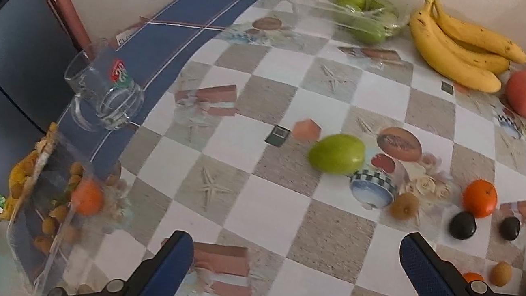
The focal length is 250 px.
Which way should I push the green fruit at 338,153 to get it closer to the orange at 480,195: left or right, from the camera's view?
Right
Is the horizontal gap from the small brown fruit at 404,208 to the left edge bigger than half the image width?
Yes
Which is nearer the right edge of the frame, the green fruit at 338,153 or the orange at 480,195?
The orange
